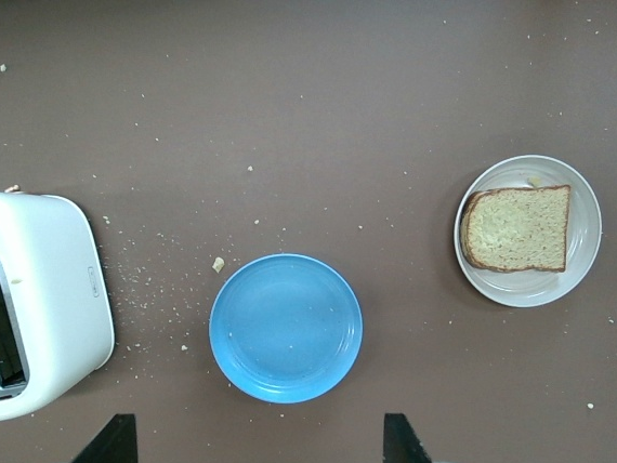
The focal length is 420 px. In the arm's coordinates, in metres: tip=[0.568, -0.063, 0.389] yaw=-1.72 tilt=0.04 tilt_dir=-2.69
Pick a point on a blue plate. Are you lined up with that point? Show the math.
Blue plate: at (286, 318)
Spot straight below the gripper: (273, 275)
Error right in the picture: about 0.016 m
Error up in the picture: about -0.058 m
Picture right, in the arm's axes = (cos(yaw), sin(yaw)) = (cos(-1.72), sin(-1.72)) = (-0.149, -0.989)
Picture up, in the arm's axes = (-sin(yaw), cos(yaw)) = (0.989, -0.149)
Move = error right * picture right + error up * picture up = 0.016 * (-0.149, -0.989) + (-0.058) * (0.989, -0.149) = (-0.060, -0.007) m
Target = tip + move = (0.568, -0.063) + (-0.060, -0.007) = (0.508, -0.070) m
Length of the move = sqrt((-0.060)^2 + (-0.007)^2) = 0.060 m
Lined up (within 0.02 m)? 0.060 >= 0.02, so no
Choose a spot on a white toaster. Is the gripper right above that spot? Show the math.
White toaster: at (18, 251)
Spot straight below the gripper: (273, 275)
Error right in the picture: about -0.233 m
Error up in the picture: about 0.052 m
Picture right, in the arm's axes = (cos(yaw), sin(yaw)) = (cos(-1.72), sin(-1.72)) = (-0.149, -0.989)
Picture up, in the arm's axes = (-sin(yaw), cos(yaw)) = (0.989, -0.149)
Move = error right * picture right + error up * picture up = -0.233 * (-0.149, -0.989) + 0.052 * (0.989, -0.149) = (0.086, 0.223) m
Target = tip + move = (0.568, -0.063) + (0.086, 0.223) = (0.654, 0.160) m
Length of the move = sqrt(0.086^2 + 0.223^2) = 0.239 m
Lined up (within 0.02 m)? 0.239 >= 0.02, so no
